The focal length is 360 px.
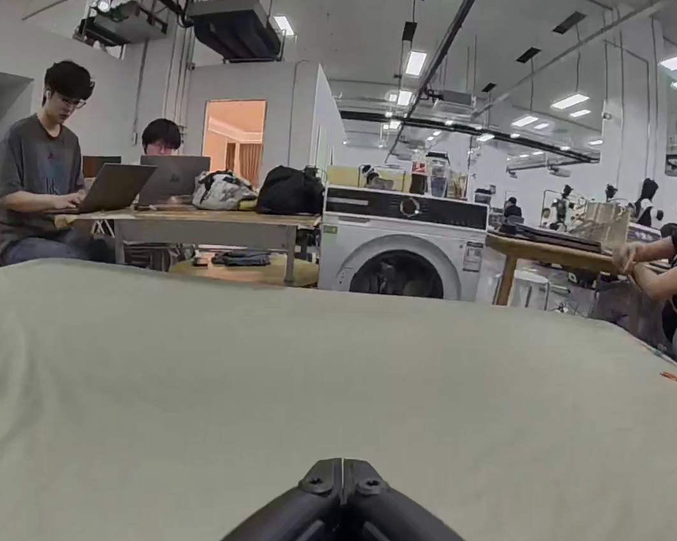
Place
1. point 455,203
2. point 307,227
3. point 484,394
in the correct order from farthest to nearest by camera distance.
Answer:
point 455,203 > point 307,227 > point 484,394

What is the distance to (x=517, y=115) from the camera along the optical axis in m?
7.40

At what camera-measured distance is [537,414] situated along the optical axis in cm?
41.3

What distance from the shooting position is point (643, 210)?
2.96 meters

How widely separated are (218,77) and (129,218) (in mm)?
5825

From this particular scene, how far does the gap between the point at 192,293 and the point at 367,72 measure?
26.956 feet

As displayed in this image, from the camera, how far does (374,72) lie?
7522mm

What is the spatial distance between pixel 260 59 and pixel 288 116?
4.003 ft

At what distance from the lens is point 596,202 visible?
1.27 meters

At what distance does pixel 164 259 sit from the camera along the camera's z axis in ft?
5.33

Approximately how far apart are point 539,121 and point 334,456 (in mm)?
8900

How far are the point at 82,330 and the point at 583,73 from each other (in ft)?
27.48

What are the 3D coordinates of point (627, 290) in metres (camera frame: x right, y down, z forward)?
(1.139, 0.051, 1.132)

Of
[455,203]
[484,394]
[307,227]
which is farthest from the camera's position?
[455,203]

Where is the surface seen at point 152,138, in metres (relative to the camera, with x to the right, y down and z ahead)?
(-0.970, -0.710, 1.672)

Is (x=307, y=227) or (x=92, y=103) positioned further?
(x=92, y=103)

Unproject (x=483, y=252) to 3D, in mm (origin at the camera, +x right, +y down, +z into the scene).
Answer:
(517, -71, 1228)

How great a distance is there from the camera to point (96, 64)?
4.28m

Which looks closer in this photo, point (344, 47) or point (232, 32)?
point (232, 32)

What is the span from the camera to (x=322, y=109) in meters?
6.44

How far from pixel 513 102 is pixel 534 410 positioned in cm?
904.5

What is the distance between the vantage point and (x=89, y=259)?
126.1 centimetres
